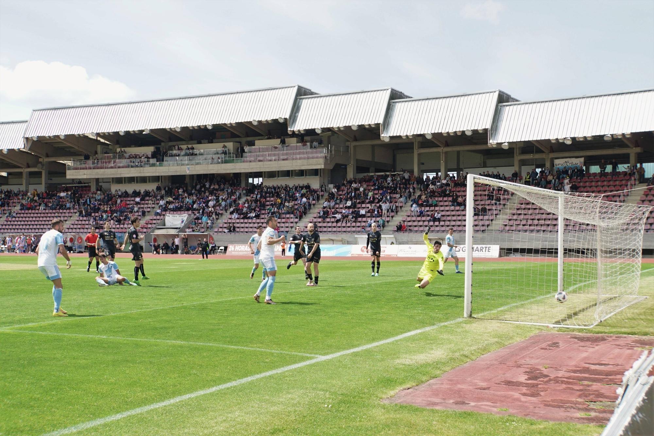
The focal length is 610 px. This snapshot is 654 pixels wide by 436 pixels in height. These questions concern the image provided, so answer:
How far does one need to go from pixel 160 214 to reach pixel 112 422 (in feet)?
179

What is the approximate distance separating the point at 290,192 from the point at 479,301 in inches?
1653

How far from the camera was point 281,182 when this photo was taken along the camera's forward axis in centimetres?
5947

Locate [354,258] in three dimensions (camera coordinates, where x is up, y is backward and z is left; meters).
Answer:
(-2.74, -41.38, -1.85)

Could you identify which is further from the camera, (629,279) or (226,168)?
(226,168)

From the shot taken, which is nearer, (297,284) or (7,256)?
(297,284)

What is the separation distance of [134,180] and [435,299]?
55.2 meters

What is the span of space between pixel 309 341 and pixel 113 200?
57.7m

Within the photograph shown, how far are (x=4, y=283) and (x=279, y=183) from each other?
39.8 meters

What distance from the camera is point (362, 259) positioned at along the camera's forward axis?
4006cm

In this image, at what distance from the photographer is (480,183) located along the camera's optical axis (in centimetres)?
1310

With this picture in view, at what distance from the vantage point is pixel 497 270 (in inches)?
1035

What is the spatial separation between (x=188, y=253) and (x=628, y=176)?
117 feet

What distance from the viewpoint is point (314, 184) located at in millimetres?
57531

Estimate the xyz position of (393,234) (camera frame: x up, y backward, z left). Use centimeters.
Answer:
(-121, -4609, -501)

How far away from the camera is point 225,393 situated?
21.5 feet

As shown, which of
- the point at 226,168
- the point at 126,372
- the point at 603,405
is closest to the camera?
the point at 603,405

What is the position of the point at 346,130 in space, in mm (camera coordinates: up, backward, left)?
(7934, -55625, -1738)

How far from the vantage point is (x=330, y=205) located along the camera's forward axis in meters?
52.7

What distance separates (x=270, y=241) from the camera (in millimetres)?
13680

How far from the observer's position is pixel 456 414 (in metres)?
5.87

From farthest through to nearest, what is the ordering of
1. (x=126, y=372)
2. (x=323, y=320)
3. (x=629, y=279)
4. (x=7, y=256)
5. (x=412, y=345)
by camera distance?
(x=7, y=256) > (x=629, y=279) > (x=323, y=320) > (x=412, y=345) > (x=126, y=372)

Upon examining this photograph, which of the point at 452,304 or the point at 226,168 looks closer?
the point at 452,304
